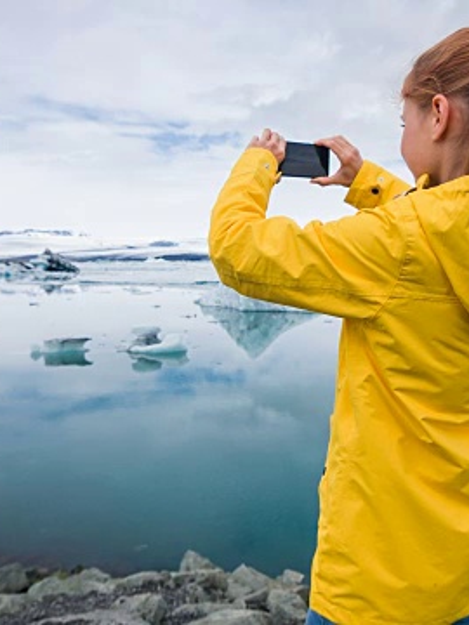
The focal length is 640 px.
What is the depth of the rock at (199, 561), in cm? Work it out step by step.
Opposite edges: (179, 571), (221, 568)
Real size ≈ 20.5 cm
Apparent size = √((221 - 179)² + (571 - 568)²) = 42 px
Distance = focal length × real size / apparent size = 640 × 20.5 / 42 = 312.4 cm
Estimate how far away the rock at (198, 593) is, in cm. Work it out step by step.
Opposite edges: (183, 594), (219, 594)
Real size ≈ 15.1 cm
Apparent size = 219 - 183 = 36 px
Distance = focal length × real size / apparent size = 640 × 15.1 / 36 = 268.4 cm
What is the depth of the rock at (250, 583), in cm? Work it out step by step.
Opposite edges: (227, 581), (273, 581)
Real size ≈ 21.1 cm
Apparent size = 273 - 227 = 46 px
Distance = focal length × real size / apparent size = 640 × 21.1 / 46 = 293.6 cm
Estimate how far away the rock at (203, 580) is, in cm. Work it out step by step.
Opposite edges: (171, 577), (228, 584)
Real size ≈ 25.5 cm
Apparent size = √((228 - 171)² + (584 - 577)²) = 57 px
Distance = focal length × real size / apparent size = 640 × 25.5 / 57 = 286.3 cm
